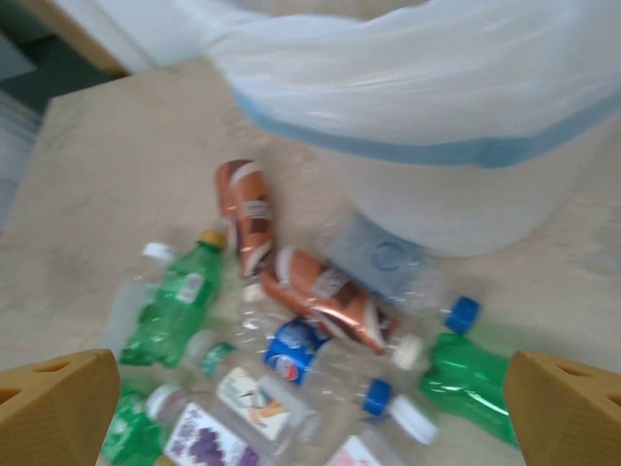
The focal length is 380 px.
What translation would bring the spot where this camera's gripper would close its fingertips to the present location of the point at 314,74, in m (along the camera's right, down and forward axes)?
(0.002, -0.090, 0.043)

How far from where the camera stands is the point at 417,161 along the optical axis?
0.183 meters

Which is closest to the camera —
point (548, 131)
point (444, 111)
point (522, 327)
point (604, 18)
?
point (604, 18)

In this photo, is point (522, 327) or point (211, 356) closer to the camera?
point (522, 327)

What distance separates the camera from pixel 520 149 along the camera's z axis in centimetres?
16.8

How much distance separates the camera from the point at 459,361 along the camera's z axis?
29.7 centimetres

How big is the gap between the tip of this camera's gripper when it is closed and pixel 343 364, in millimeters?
277

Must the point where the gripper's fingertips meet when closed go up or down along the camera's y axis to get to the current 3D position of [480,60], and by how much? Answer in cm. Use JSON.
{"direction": "up", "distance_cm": 8.4}

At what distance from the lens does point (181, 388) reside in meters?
0.415

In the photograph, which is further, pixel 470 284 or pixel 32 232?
pixel 32 232

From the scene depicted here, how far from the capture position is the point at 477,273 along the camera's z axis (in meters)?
0.361

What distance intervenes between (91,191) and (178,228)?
0.213 m

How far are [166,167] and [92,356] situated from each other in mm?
535

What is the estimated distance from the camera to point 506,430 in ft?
0.877

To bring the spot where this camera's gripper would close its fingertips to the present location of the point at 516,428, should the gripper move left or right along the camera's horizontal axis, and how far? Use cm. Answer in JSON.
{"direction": "right", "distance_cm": 4.9}

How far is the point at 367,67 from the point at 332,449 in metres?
0.332

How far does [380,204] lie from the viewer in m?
0.275

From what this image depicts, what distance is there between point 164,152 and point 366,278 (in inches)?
15.91

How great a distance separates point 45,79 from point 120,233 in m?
2.624

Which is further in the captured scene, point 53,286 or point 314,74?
point 53,286

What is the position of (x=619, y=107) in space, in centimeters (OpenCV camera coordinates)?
(14.1, -5.6, 17.2)

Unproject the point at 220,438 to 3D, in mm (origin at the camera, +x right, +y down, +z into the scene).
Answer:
(-82, 195, 356)

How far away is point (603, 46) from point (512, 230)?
209 mm

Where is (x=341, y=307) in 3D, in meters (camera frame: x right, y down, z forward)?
(0.030, 0.069, 0.347)

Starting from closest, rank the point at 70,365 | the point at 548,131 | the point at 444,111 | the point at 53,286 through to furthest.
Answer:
the point at 70,365 → the point at 444,111 → the point at 548,131 → the point at 53,286

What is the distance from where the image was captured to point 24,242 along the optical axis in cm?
64.7

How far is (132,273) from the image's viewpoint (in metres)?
0.459
